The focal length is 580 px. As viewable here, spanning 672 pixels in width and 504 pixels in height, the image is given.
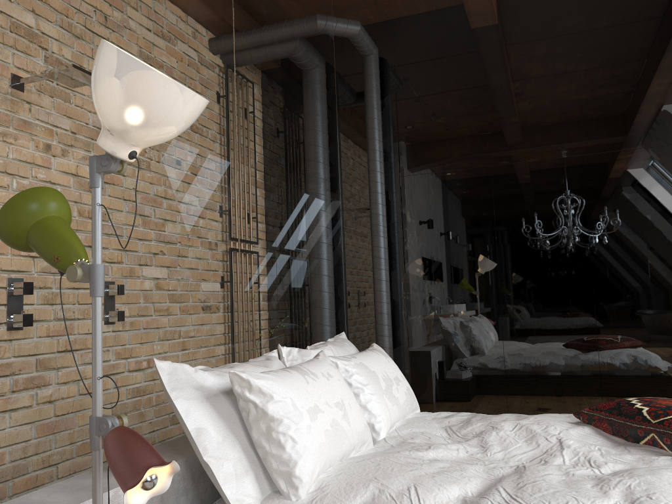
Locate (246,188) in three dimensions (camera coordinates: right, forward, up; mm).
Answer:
(-428, 2783, 306)

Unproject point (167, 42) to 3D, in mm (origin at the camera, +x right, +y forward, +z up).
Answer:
(-656, 2268, 815)

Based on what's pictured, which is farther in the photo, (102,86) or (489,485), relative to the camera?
(489,485)

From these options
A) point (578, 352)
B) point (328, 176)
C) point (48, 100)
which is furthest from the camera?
point (578, 352)

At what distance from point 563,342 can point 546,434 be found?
213 centimetres

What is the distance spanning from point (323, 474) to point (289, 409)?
23 centimetres

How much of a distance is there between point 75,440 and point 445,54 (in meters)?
4.11

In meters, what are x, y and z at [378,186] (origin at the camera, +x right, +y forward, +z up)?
(0.34, 4.64, 0.53)

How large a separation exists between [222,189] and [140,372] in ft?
3.02

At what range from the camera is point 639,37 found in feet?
14.0

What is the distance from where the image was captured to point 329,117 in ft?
13.0

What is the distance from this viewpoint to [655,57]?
13.8 ft

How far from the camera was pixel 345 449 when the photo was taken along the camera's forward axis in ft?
6.48

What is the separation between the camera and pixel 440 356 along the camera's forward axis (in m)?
4.61

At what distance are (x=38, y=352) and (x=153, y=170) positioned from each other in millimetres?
795

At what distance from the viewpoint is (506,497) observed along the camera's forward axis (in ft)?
5.37

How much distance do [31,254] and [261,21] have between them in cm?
195

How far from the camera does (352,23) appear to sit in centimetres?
432

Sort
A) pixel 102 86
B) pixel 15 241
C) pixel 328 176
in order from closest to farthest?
pixel 102 86 < pixel 15 241 < pixel 328 176

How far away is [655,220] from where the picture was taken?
4.14 metres

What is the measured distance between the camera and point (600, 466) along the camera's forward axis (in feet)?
6.45

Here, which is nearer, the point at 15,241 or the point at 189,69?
the point at 15,241

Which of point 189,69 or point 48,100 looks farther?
point 189,69
